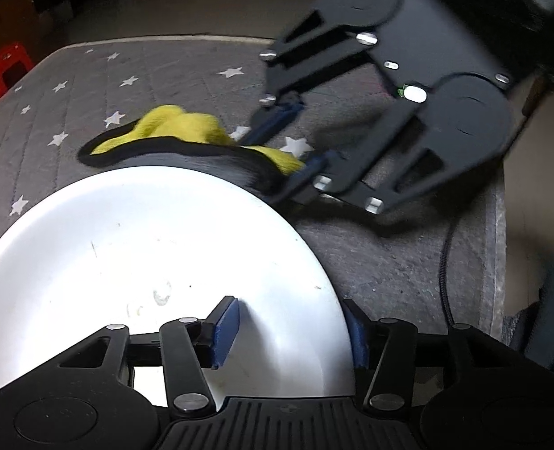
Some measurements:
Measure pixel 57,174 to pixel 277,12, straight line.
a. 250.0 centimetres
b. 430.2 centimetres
a

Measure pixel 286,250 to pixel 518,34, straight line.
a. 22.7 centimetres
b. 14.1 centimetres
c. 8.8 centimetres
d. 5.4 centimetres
b

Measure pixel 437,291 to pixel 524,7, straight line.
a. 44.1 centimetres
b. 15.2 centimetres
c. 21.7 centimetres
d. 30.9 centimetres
b

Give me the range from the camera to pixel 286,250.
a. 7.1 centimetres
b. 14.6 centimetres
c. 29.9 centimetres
b

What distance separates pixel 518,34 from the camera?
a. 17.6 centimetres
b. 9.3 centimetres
b

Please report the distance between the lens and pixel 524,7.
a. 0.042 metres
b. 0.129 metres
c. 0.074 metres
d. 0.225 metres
c

